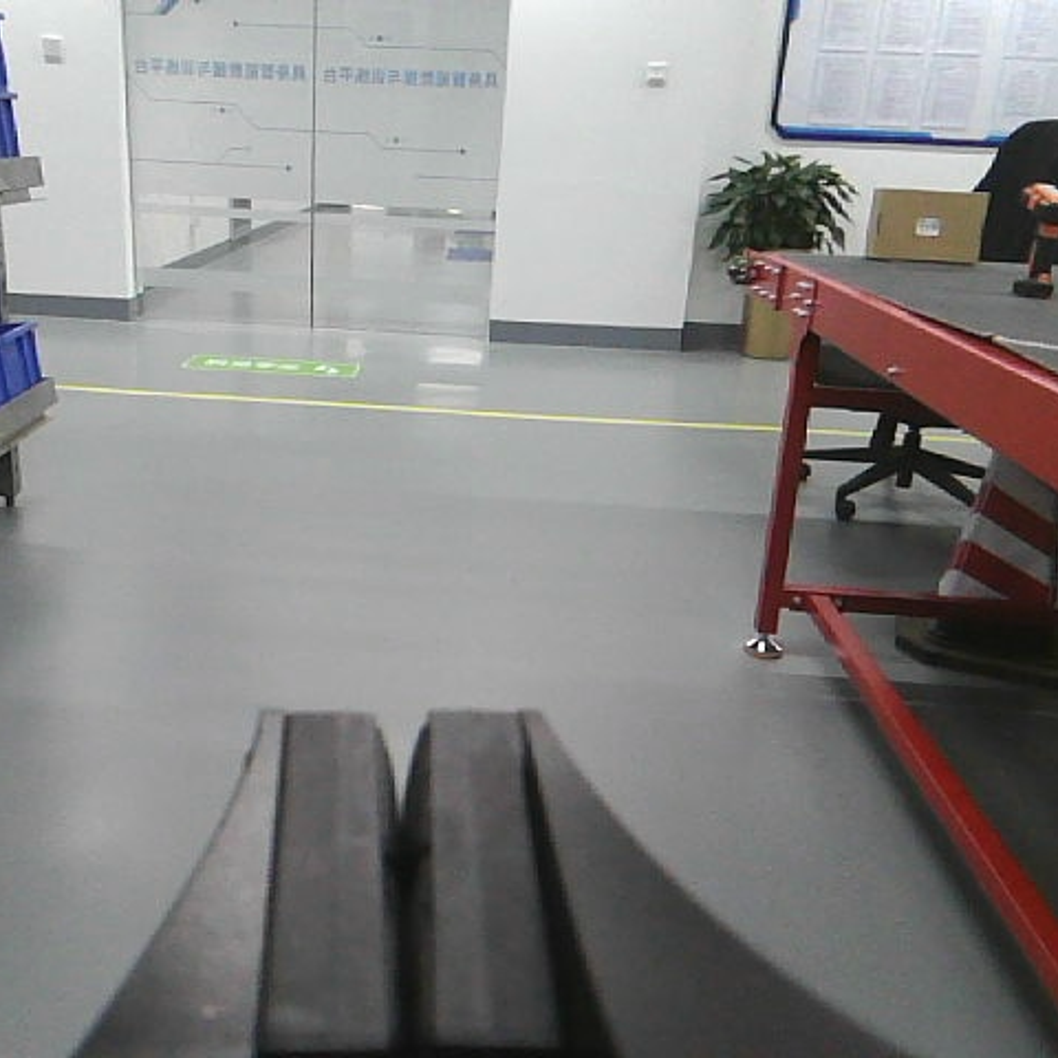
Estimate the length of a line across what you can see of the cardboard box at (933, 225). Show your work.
True size ≈ 25.4 cm
Endpoints: (870, 223), (982, 228)
Size in pixels = √((982 − 870)² + (228 − 223)²) = 112 px
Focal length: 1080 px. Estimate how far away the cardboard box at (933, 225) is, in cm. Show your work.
Depth = focal length × true size ÷ size in pixels = 1080 × 25.4 ÷ 112 = 244.9 cm
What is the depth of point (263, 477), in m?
3.253
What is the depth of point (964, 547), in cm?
224.7
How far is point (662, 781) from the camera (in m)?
1.801
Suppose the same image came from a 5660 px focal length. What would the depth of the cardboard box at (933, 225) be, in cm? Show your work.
Depth = focal length × true size ÷ size in pixels = 5660 × 25.4 ÷ 112 = 1283.6 cm
